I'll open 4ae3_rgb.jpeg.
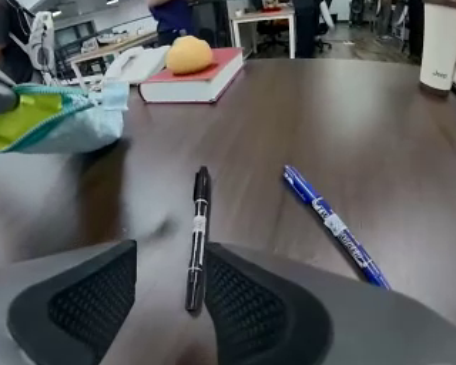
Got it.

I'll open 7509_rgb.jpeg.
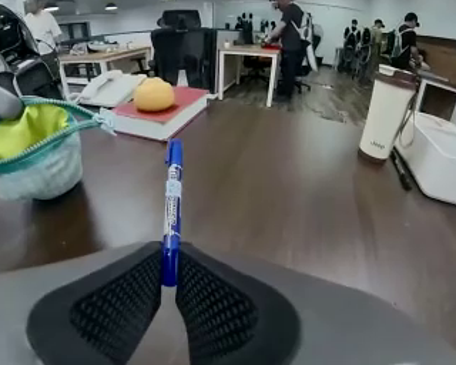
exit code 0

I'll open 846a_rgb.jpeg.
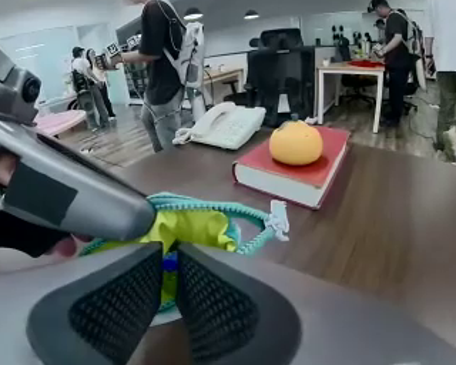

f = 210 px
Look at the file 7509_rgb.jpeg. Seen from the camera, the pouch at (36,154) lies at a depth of 15.0 centimetres.
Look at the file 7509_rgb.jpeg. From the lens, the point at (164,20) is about 136.3 centimetres away.
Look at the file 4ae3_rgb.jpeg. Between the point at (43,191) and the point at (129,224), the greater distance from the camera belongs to the point at (43,191).
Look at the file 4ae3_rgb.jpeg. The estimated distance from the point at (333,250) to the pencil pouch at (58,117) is 25.9 centimetres.
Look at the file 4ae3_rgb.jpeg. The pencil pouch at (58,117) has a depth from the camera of 15.0 centimetres.
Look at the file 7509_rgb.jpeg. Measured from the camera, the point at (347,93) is 386.5 centimetres away.
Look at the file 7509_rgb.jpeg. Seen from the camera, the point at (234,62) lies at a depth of 322.7 centimetres.
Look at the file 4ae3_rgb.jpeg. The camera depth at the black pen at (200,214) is 19.1 centimetres.
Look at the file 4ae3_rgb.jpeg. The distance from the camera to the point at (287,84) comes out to 41.3 centimetres.
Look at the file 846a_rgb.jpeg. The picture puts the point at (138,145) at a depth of 270.2 centimetres.
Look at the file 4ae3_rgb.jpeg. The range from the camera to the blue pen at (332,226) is 17.5 centimetres.
